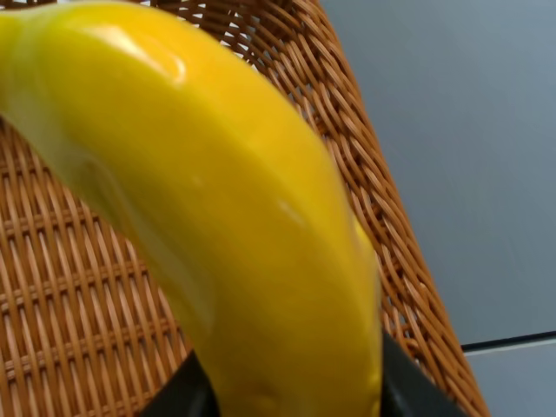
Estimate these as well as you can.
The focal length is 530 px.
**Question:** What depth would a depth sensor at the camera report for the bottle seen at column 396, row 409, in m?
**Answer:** bottle not found

